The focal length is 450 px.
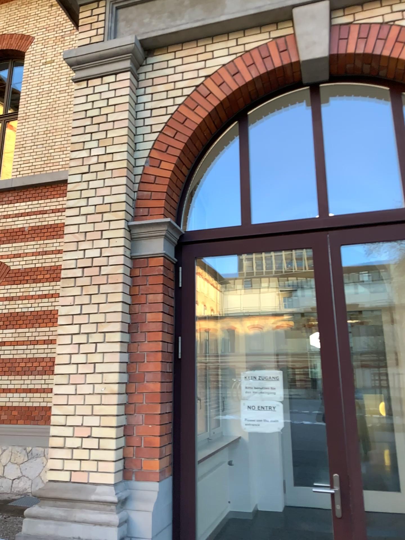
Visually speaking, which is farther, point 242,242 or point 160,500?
point 242,242

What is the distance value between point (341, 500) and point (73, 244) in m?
2.54

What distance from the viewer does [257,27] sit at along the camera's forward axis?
11.7 feet

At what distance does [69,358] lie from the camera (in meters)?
3.17

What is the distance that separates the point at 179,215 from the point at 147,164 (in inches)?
18.9

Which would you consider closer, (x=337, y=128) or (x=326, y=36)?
(x=326, y=36)

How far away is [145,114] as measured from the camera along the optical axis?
365 centimetres

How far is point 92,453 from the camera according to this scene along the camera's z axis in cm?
295

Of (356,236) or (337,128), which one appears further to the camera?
(337,128)

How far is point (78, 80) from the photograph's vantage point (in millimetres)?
3787

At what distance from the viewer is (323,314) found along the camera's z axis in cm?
310

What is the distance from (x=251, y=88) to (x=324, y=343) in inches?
80.8

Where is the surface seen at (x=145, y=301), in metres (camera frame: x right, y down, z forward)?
(-0.41, 0.27, 3.23)

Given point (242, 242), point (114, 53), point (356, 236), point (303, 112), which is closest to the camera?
point (356, 236)

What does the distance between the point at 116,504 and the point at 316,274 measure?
6.62 ft

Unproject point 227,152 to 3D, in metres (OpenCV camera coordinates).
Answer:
(0.22, -0.93, 3.68)

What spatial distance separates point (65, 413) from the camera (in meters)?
3.08

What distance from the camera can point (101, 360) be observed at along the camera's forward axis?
3.10 metres

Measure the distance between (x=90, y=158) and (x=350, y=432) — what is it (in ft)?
9.06

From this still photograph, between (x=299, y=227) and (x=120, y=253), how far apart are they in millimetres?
1332

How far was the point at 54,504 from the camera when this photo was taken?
113 inches

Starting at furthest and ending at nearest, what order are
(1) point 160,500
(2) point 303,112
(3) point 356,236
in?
(2) point 303,112
(3) point 356,236
(1) point 160,500

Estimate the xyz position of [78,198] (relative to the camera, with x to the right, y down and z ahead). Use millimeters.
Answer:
(-968, -516, 3492)
